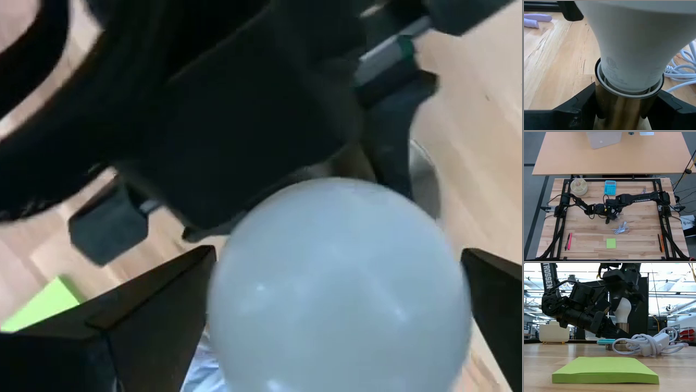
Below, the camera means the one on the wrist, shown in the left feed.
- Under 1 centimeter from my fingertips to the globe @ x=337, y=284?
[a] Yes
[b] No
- b
